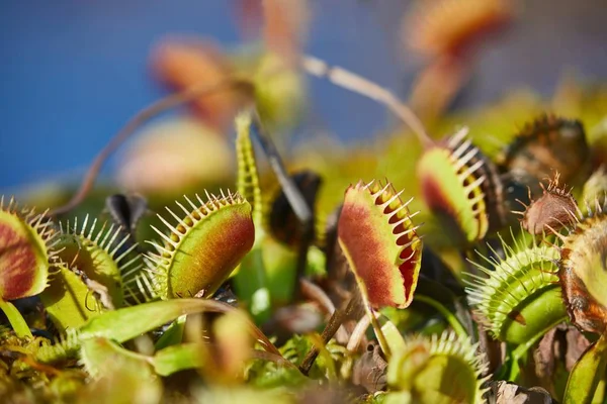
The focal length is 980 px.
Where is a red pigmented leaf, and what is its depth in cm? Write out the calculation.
Pixel: (380, 243)
Endpoints: (361, 182), (399, 307)
Span in the image = √((399 - 361)² + (307 - 182)²) = 131 px
True span ≈ 2.3 cm
Distance from the camera = focal length · true span / span in the image = 980 · 2.3 / 131 = 17.2 cm
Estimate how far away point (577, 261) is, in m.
0.17
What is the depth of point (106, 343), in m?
0.16
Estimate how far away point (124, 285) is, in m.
0.19
